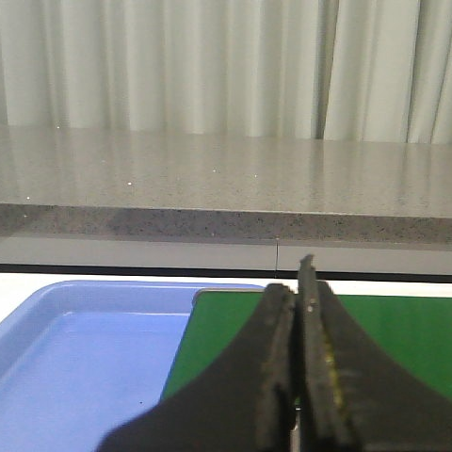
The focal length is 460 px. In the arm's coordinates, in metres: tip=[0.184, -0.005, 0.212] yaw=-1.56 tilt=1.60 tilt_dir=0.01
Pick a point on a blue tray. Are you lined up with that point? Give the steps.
Blue tray: at (79, 368)
Spot straight below the gripper: below the image
Offset right in the image ~ -0.175 m
Offset up in the image ~ 0.257 m
Image right, in the arm's axes = (cos(yaw), sin(yaw)) = (cos(-1.56), sin(-1.56)) = (0.011, -1.000)
Image up, in the arm's axes = (-sin(yaw), cos(yaw)) = (1.000, 0.011)
Move = offset right * image right + offset up * image up = -0.175 * (0.011, -1.000) + 0.257 * (1.000, 0.011) = (0.255, 0.178) m
Target = tip + move = (0.184, -0.005) + (0.255, 0.178) = (0.439, 0.173) m
Length of the move = sqrt(0.255**2 + 0.178**2) = 0.311 m
Lined up (within 0.02 m)? 0.311 >= 0.02, so no
